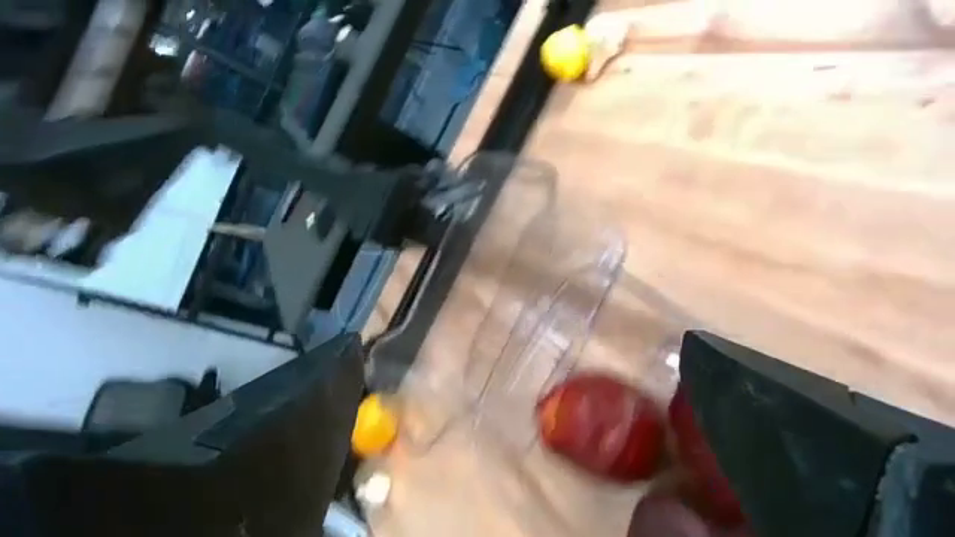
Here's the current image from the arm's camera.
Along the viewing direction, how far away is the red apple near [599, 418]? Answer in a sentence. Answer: The depth is 302 mm.
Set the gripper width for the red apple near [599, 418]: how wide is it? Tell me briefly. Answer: About 81 mm.
